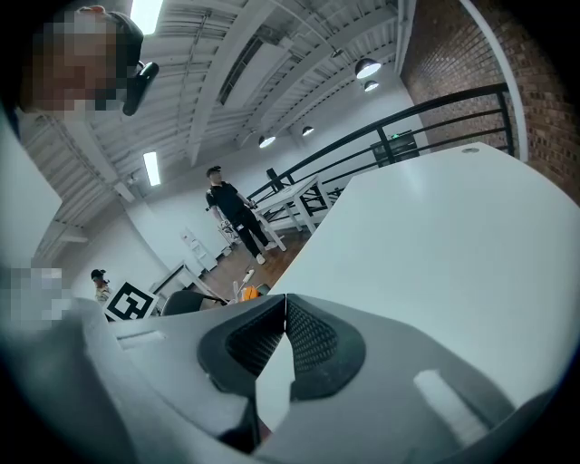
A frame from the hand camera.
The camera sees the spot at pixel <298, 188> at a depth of 4.1 feet.
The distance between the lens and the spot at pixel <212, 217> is 11.0 feet.
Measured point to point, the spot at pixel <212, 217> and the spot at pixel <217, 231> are 1.4 feet apart.
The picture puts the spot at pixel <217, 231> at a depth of 11.3 feet.
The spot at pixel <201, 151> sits 10.1 feet from the camera.
